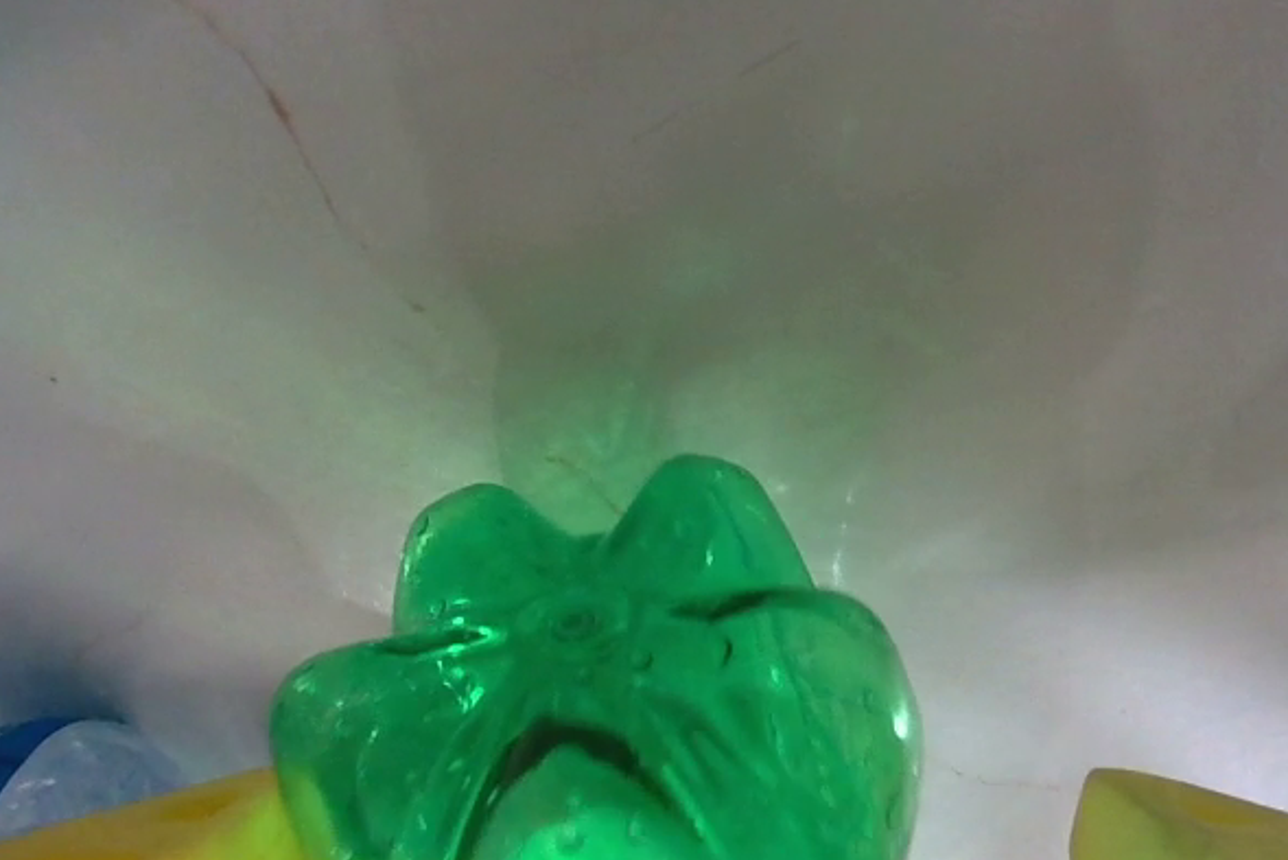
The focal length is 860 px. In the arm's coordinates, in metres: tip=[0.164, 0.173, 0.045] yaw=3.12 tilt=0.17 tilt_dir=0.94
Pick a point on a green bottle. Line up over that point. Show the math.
Green bottle: pixel (606, 797)
Where the gripper would land: (727, 615)
Gap right in the picture ~ -0.007 m
Gap up in the picture ~ 0.020 m (measured in the arm's xy plane; from this camera angle, the point appears below the landing spot)
Picture right, in the arm's axes = (cos(yaw), sin(yaw)) = (cos(3.12), sin(3.12)) = (-1.000, 0.022)
Picture up, in the arm's axes = (-sin(yaw), cos(yaw)) = (-0.022, -1.000)
Move = gap right * picture right + gap up * picture up = -0.007 * (-1.000, 0.022) + 0.020 * (-0.022, -1.000) = (0.007, -0.020) m
New position = tip + move = (0.164, 0.173) + (0.007, -0.020) = (0.171, 0.153) m
Distance to move = sqrt(0.007**2 + (-0.020)**2) = 0.021 m
Lined up before the move (within 0.02 m)? 0.021 >= 0.02, so no
